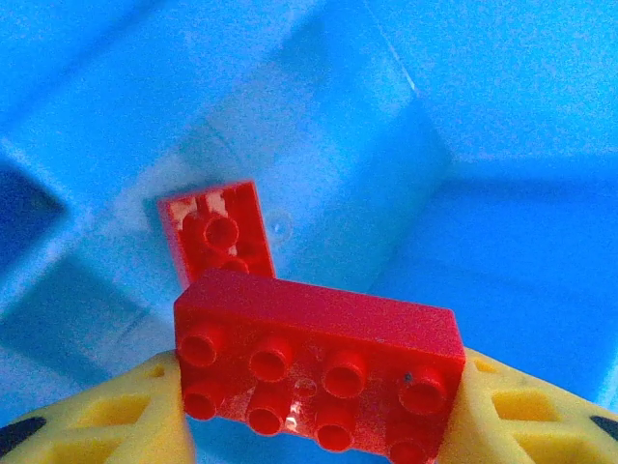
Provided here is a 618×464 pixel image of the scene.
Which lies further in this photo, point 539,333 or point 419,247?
point 419,247

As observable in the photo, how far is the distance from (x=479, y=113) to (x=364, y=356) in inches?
6.20

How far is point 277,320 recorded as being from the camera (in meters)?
0.08

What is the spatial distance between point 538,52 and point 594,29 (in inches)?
0.74

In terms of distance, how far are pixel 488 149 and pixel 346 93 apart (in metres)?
0.08

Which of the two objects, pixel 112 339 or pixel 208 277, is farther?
pixel 112 339

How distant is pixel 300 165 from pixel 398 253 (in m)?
0.07

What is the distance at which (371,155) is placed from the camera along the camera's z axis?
0.20m

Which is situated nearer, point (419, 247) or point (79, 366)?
point (79, 366)

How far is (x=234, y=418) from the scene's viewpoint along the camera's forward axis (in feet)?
0.29

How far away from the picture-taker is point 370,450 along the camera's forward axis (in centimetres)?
8.4

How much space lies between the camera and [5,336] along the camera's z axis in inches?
4.74

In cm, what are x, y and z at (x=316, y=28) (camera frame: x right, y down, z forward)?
(0.3, -9.2, 16.9)

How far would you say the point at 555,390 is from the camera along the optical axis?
0.07m

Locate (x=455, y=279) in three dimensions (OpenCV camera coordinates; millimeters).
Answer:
(65, 21, 170)

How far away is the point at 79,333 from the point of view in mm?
132

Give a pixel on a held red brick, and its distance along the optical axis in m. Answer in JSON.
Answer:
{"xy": [319, 348], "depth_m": 0.077}

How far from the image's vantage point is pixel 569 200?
161 mm
